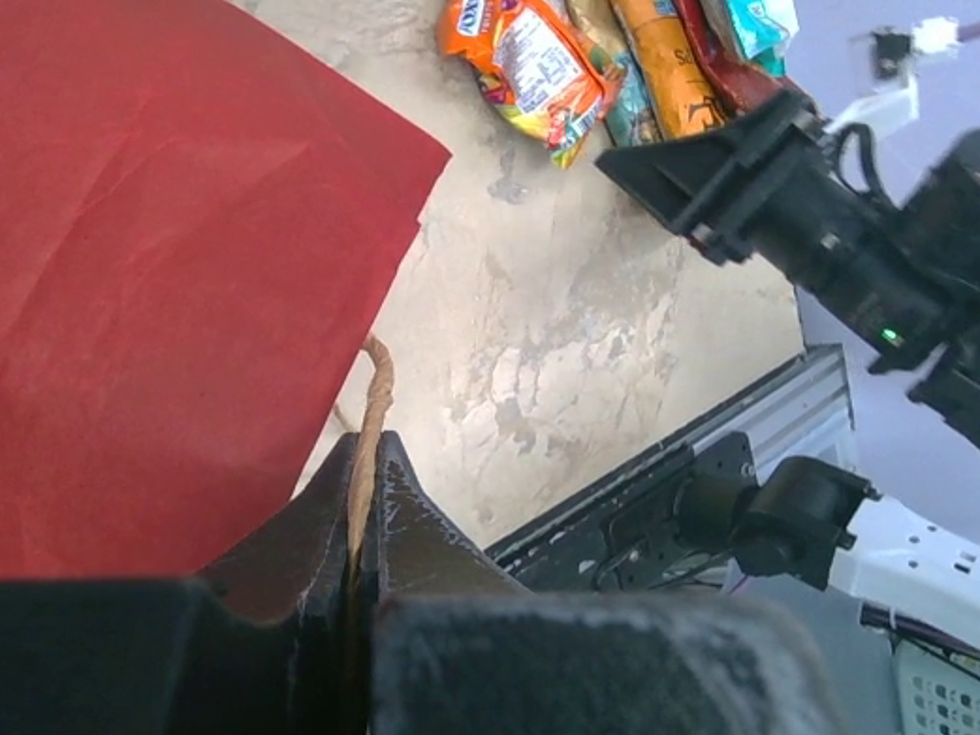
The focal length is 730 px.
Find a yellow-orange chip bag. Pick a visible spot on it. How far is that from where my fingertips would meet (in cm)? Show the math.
Where the fingertips would meet: at (369, 445), depth ~ 14.8 cm
Yellow-orange chip bag: at (503, 23), depth ~ 48.7 cm
Forward = object depth - fingertip depth = 48.7 - 14.8 = 33.9 cm
Right of the fingertips ~ 7.0 cm
Down from the fingertips ~ -22.4 cm
Distance = sqrt(forward**2 + right**2 + down**2) = sqrt(33.9**2 + 7.0**2 + (-22.4)**2) = 41.2 cm
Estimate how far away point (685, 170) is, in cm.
43.4
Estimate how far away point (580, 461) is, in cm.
59.1
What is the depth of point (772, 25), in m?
0.568
